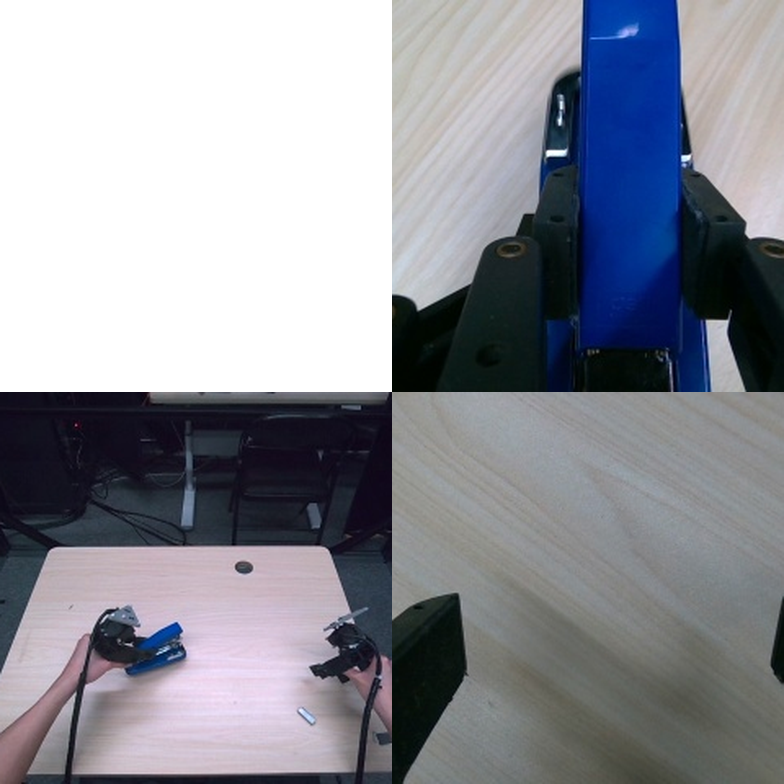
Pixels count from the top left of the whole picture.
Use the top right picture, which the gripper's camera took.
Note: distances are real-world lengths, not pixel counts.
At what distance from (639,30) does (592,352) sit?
0.081 meters

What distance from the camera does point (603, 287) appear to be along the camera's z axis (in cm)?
8.5

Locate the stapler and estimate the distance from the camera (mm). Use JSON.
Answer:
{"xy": [629, 164], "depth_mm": 87}

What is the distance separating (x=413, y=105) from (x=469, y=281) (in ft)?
0.310

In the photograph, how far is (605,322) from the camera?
0.085 meters

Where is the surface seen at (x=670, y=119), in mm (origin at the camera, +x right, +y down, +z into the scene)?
(20, -19, 87)

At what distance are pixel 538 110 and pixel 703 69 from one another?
96 mm

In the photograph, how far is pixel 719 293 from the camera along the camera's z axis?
79mm

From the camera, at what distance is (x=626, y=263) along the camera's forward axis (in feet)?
0.280

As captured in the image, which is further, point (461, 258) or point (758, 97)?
point (758, 97)

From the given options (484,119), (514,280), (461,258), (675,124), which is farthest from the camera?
(484,119)

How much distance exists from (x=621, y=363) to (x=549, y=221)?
0.129 ft

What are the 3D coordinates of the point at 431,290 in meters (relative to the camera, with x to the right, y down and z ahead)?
(-0.064, 0.039, 0.147)

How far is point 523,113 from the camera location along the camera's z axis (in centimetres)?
18.1

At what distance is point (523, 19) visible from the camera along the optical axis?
0.204 metres

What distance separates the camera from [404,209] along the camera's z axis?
0.159 metres

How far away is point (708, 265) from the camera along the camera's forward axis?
0.254 ft
